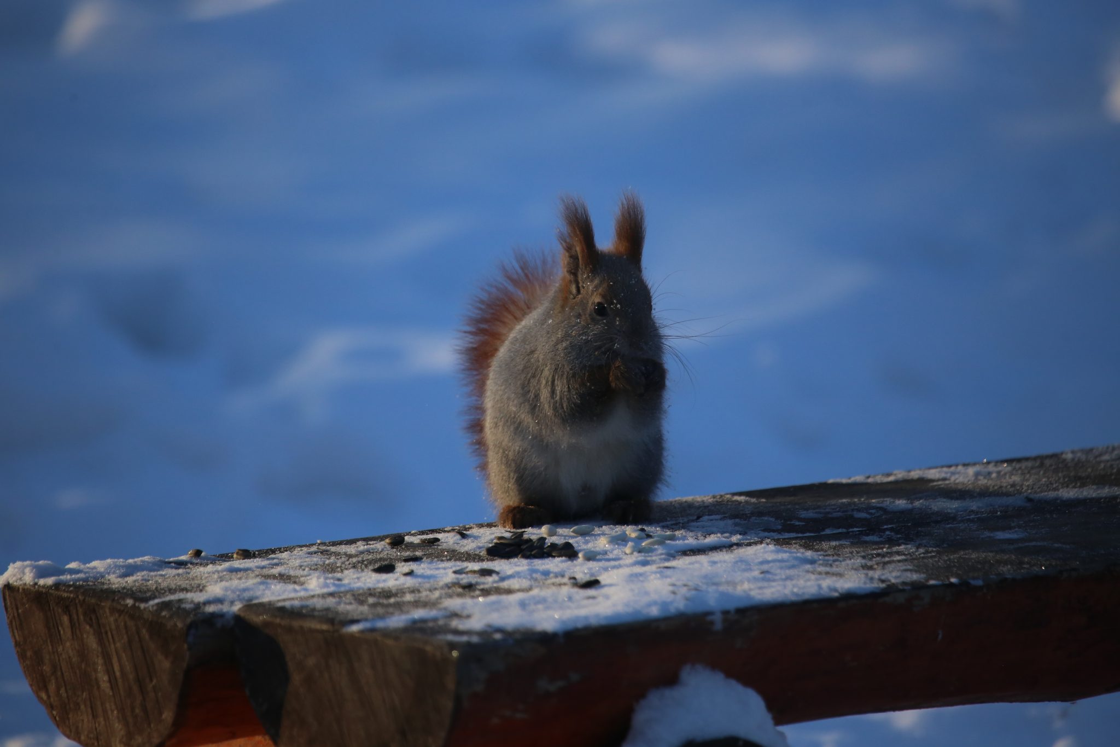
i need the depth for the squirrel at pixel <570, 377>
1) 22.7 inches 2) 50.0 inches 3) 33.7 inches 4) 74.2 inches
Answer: 3
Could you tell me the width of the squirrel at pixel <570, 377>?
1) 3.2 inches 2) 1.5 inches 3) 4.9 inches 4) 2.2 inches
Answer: 3
